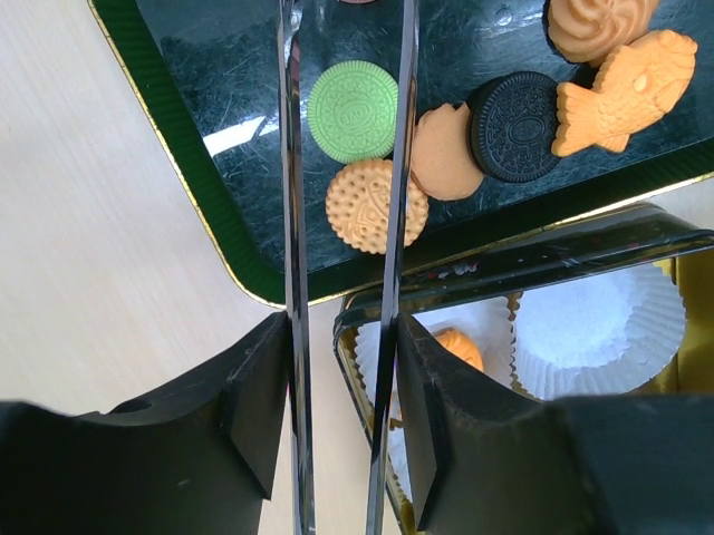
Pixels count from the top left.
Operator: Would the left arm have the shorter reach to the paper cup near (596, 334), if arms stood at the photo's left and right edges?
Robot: no
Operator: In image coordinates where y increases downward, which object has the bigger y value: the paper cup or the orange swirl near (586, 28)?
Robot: the paper cup
